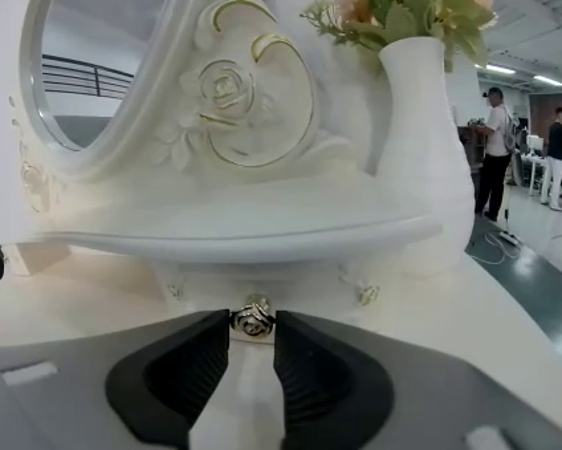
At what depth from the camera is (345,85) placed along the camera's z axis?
0.171 m

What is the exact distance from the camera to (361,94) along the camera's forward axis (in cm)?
17.5

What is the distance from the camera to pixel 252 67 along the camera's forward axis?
0.517ft

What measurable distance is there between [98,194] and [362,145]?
365 millimetres

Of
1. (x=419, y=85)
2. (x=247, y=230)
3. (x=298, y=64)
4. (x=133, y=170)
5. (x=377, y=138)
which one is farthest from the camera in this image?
(x=133, y=170)

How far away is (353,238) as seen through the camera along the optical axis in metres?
0.083

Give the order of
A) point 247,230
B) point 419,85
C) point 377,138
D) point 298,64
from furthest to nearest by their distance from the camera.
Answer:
point 377,138
point 298,64
point 419,85
point 247,230

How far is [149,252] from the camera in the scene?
10.0 cm

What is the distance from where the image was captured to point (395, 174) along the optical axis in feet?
0.528

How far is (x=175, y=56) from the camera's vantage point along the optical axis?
0.499 feet

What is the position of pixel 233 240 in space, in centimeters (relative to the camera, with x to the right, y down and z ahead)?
(-2.1, 0.7, 8.8)

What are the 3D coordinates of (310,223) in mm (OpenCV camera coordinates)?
(14, -1, 92)

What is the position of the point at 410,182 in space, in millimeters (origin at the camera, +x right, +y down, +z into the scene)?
(107, -33, 151)

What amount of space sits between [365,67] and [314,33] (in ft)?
0.194

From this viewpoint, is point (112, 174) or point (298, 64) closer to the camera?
point (298, 64)

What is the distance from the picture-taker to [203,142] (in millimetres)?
192

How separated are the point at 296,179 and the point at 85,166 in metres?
0.312

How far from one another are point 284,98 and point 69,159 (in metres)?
0.360

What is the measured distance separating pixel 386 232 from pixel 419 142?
11.3cm

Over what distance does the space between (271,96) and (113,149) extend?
212mm

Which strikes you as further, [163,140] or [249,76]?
[163,140]

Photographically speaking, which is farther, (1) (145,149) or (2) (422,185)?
(1) (145,149)

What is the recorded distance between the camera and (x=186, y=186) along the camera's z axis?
0.707 feet
